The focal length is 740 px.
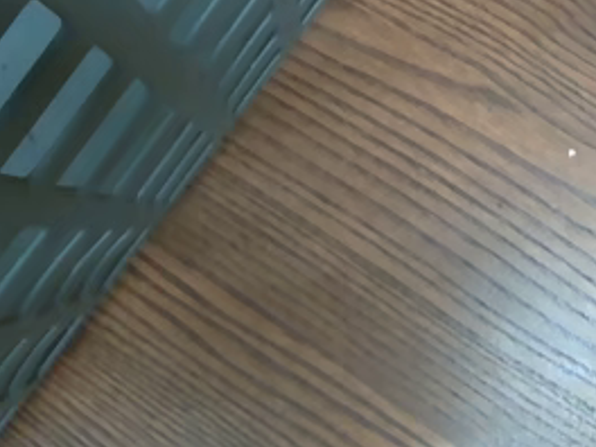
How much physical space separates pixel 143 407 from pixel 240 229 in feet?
0.259

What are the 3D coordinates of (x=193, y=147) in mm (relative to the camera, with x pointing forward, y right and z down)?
(256, -36, -26)

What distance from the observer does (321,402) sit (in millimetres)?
281

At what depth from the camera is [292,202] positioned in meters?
0.288

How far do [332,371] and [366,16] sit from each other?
0.139m

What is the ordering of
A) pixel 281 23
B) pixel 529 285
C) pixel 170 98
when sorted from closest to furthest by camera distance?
pixel 170 98
pixel 281 23
pixel 529 285

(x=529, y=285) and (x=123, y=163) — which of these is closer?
(x=123, y=163)

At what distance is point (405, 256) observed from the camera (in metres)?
0.281

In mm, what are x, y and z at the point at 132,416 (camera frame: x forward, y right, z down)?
(290, -64, 75)

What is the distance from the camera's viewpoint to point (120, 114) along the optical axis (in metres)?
0.173

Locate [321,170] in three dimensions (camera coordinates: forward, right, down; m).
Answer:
(0.287, 0.010, -0.021)

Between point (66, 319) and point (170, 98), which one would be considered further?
point (66, 319)

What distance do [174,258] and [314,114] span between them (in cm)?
7.9

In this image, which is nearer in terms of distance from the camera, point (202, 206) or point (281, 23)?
point (281, 23)

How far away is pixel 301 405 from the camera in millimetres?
282

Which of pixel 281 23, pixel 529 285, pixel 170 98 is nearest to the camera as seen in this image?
pixel 170 98

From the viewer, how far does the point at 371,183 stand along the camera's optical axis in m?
0.284

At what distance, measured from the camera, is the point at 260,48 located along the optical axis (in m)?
0.246

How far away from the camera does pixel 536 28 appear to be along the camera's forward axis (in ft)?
0.921

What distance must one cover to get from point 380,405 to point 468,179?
9.3 centimetres

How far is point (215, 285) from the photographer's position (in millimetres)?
289

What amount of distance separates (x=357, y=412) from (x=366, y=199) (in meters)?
0.081

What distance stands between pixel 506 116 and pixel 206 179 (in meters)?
0.120
